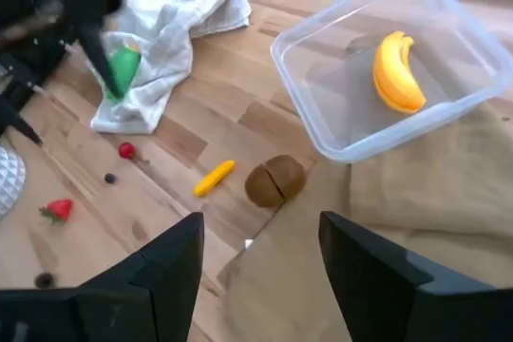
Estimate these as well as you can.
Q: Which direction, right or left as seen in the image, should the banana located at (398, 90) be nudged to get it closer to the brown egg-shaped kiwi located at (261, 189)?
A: left
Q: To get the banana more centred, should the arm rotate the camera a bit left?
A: no
